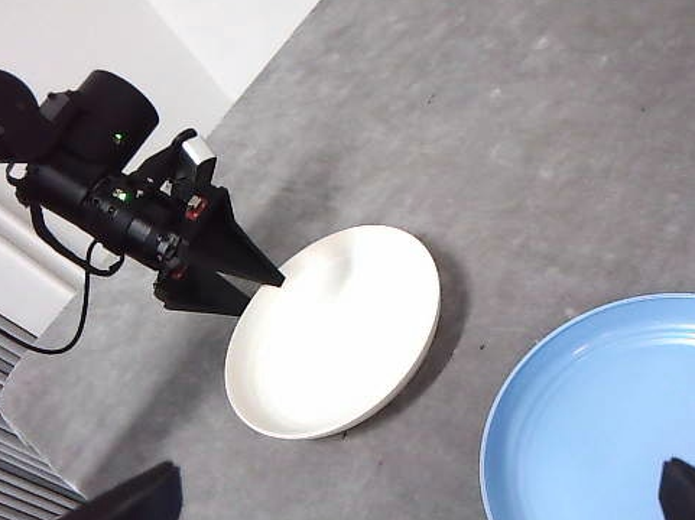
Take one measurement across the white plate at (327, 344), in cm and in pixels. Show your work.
Physical size ≈ 19.4 cm
Opposite edges: (247, 422), (423, 245)
Size in pixels = √((423 - 247)² + (422 - 245)²) = 250 px
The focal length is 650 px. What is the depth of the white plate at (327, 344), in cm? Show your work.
Depth = focal length · physical size / size in pixels = 650 · 19.4 / 250 = 50.4 cm
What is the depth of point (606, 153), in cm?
51.2
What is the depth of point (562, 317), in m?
0.447
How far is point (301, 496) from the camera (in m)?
0.469
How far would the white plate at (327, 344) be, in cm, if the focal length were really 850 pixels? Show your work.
Depth = focal length · physical size / size in pixels = 850 · 19.4 / 250 = 66.0 cm
